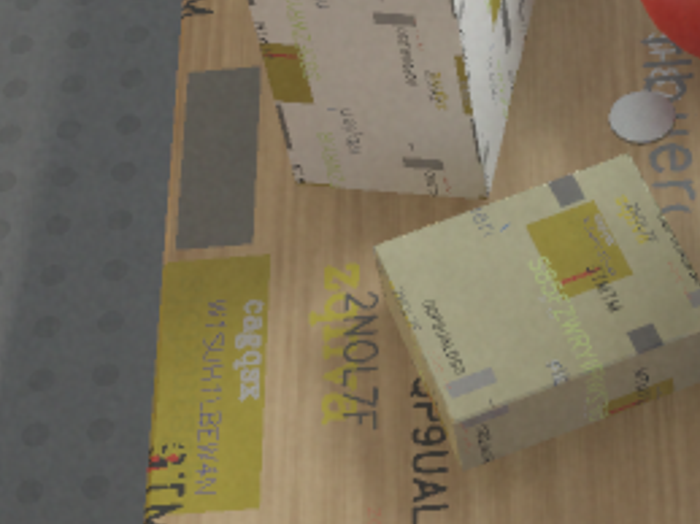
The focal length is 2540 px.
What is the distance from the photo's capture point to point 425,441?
76.8cm

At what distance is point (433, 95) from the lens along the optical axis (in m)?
0.783

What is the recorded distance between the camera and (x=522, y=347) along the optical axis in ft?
2.461

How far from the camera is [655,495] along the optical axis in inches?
29.32

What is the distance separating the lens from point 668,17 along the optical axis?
2.657 feet

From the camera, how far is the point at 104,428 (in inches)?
62.43
